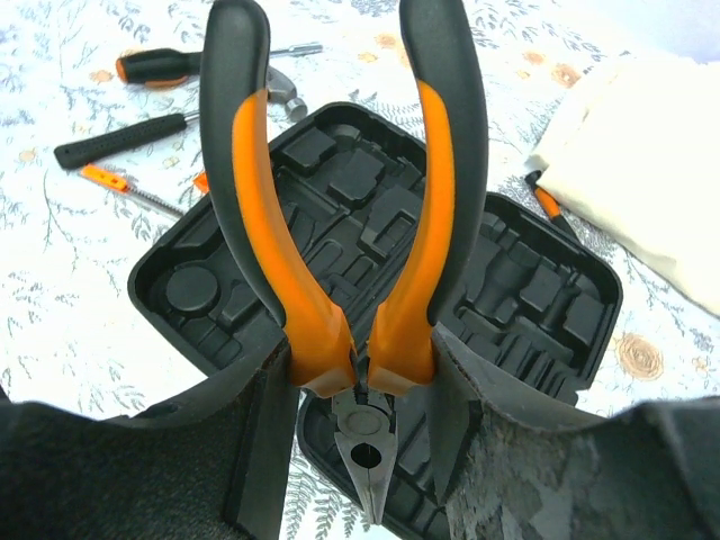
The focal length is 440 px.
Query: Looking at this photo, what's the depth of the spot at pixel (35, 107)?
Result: 15.4 in
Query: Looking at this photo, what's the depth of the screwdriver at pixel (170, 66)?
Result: 15.6 in
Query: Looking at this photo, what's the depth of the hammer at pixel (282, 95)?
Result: 16.2 in
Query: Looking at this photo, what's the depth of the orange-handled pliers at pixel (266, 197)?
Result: 3.6 in
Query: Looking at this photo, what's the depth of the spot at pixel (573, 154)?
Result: 15.3 in
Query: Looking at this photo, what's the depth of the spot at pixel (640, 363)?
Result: 13.6 in
